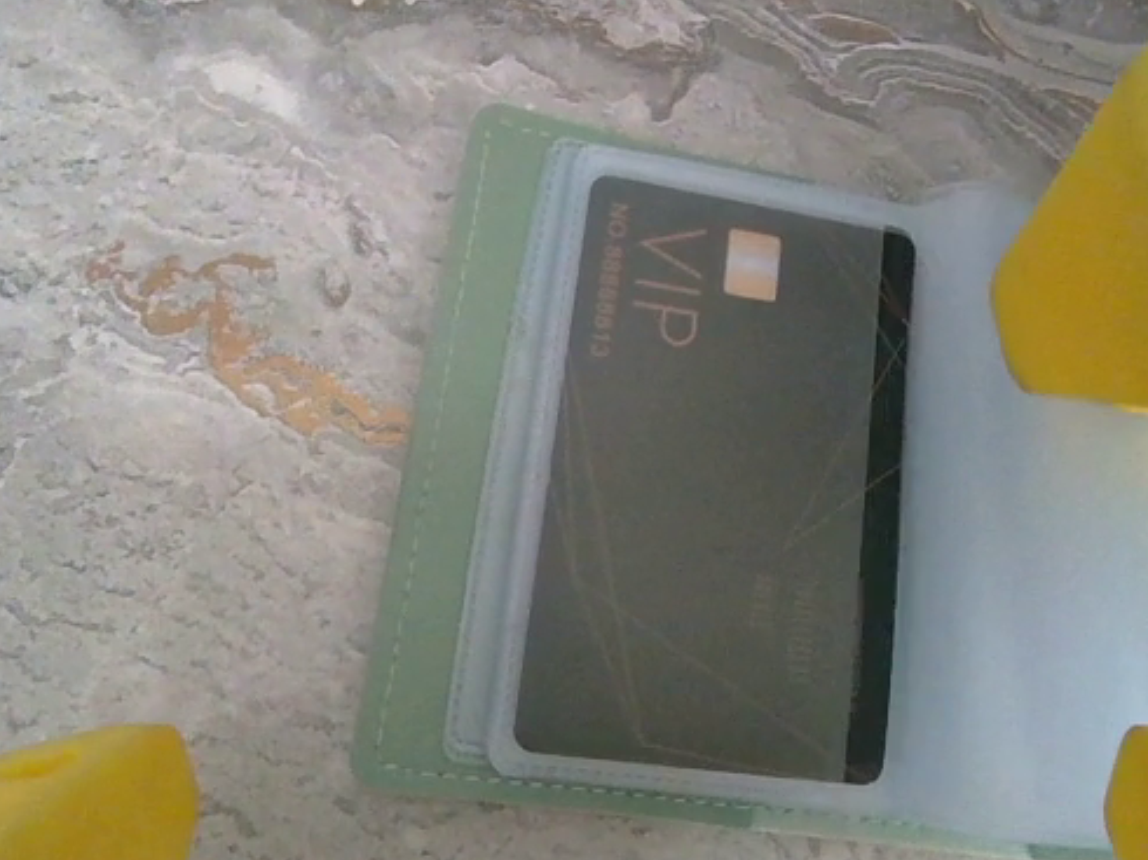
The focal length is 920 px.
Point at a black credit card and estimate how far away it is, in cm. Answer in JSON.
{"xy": [711, 629], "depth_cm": 13.2}
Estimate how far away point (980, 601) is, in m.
0.141
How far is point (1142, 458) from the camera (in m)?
0.149
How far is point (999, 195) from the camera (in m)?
0.163
